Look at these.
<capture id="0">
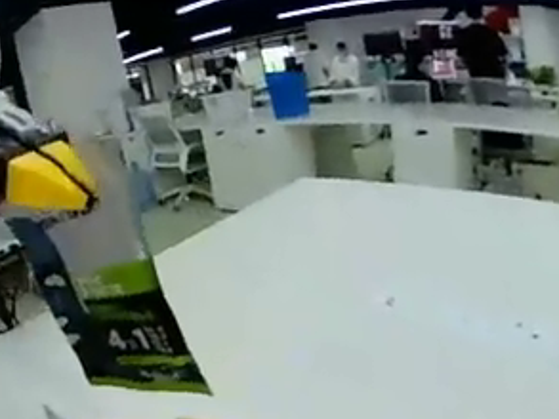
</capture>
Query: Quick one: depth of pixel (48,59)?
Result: It's 3.7 meters away.
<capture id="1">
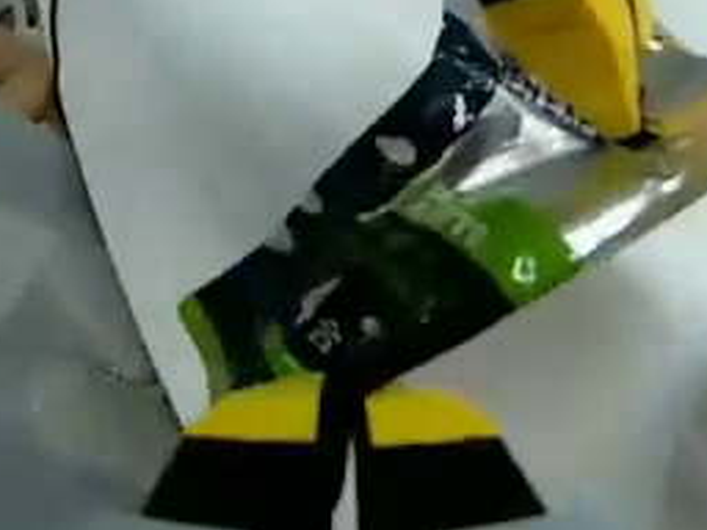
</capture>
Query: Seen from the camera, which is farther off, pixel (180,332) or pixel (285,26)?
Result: Pixel (285,26) is more distant.
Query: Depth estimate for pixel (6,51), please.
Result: Roughly 0.6 meters.
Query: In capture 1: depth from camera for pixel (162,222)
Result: The depth is 0.2 meters.
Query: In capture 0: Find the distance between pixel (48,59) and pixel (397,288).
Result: It comes to 4.5 meters.
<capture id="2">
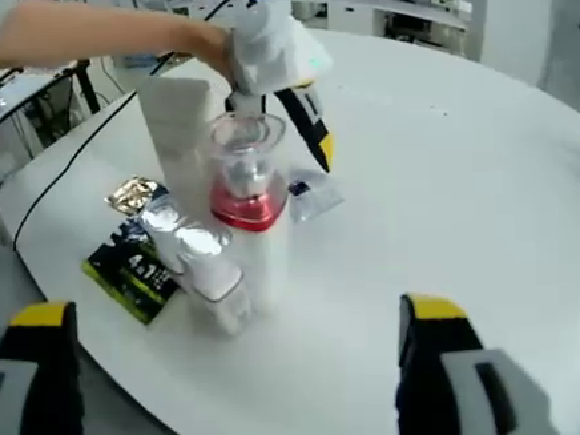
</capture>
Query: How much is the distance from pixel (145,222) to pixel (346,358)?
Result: ~0.2 meters
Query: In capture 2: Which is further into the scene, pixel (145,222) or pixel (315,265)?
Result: Farther: pixel (315,265)
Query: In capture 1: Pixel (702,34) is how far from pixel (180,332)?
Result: About 0.2 meters.
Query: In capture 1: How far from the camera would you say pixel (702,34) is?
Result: Somewhere near 0.2 meters.
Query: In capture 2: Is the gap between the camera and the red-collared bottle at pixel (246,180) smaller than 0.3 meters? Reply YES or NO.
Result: YES.
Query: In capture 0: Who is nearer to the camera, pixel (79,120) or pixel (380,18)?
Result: Pixel (79,120) sits closer.
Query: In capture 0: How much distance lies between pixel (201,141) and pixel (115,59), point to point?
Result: About 1.9 meters.
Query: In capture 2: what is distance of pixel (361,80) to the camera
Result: 0.5 meters from the camera.
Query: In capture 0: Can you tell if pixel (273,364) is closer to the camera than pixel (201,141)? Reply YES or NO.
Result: YES.
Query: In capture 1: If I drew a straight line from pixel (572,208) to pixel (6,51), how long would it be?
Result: Estimated: 0.8 meters.
